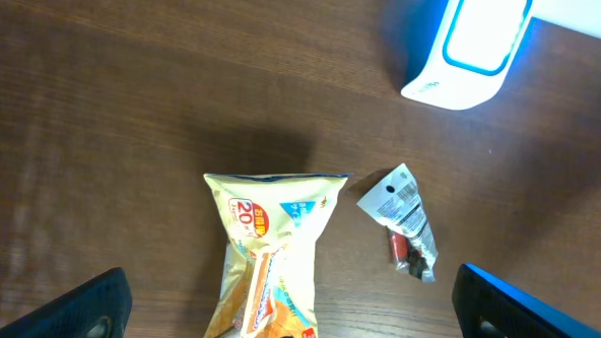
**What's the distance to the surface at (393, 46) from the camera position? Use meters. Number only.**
0.381

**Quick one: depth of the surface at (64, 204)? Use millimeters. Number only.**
306

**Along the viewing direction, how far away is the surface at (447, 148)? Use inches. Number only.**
15.7

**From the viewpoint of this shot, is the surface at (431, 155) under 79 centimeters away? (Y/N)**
Y

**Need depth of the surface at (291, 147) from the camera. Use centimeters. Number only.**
35.5

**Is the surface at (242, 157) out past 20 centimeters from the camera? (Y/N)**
Y

